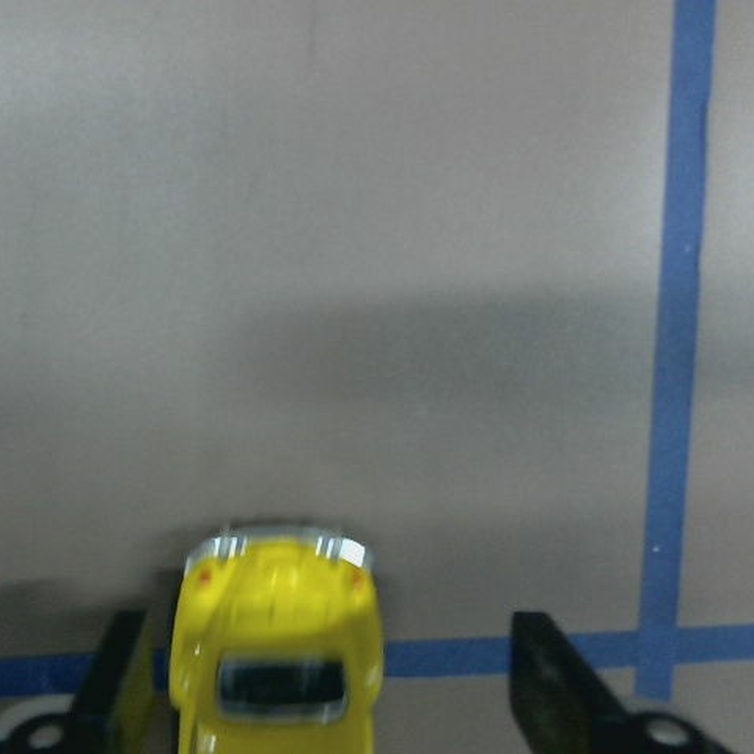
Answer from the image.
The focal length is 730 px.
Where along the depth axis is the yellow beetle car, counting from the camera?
~6.2 in
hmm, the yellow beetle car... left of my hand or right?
left
